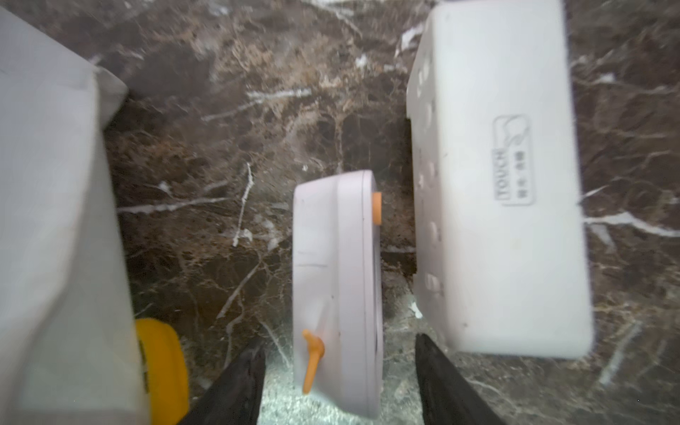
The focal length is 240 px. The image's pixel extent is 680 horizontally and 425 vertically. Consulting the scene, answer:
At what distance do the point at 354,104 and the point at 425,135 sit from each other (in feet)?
0.240

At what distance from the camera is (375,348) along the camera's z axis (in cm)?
9.5

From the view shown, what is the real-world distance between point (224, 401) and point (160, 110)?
19.5 centimetres

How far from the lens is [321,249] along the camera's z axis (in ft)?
0.344

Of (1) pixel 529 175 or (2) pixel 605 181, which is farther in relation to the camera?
(2) pixel 605 181

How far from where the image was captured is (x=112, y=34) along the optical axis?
0.189 meters

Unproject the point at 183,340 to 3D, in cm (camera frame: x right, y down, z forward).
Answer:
(-10.6, 8.2, 16.4)

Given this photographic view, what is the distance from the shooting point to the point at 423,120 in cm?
11.7

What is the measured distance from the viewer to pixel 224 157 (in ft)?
0.567

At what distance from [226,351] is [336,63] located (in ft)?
0.665

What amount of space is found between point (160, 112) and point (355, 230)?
0.593 feet

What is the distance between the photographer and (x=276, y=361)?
0.158 meters

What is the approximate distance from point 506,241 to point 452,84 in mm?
60

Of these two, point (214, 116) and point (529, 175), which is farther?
point (214, 116)

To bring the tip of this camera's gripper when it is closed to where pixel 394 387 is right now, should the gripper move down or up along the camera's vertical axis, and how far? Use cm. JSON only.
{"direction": "down", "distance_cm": 5.3}

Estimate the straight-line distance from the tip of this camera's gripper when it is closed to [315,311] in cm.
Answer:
1.7

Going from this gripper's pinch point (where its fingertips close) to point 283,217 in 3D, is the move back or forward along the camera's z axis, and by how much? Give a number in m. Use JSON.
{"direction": "forward", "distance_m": 0.071}

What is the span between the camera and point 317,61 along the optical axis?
0.173 metres

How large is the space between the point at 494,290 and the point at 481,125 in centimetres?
5.8

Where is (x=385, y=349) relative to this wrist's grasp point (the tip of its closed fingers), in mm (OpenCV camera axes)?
(31, 31, 58)

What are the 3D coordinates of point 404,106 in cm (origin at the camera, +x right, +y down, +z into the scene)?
(4.7, -6.9, 16.6)

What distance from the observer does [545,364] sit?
5.75 inches

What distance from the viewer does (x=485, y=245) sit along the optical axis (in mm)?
87

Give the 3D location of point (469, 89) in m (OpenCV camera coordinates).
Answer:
(0.052, -0.045, 0.093)
